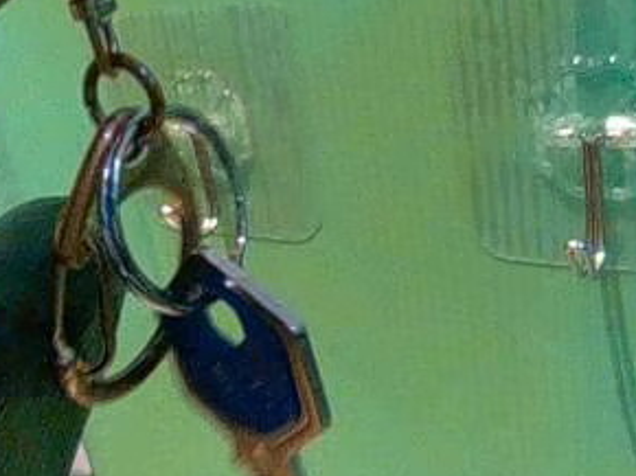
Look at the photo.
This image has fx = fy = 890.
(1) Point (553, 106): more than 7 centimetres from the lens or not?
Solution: yes
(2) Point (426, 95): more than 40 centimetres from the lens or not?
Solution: no
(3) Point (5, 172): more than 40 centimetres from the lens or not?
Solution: no
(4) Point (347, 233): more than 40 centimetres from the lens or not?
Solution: no
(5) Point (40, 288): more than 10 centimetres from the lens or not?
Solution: no
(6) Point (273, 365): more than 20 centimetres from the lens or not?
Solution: no
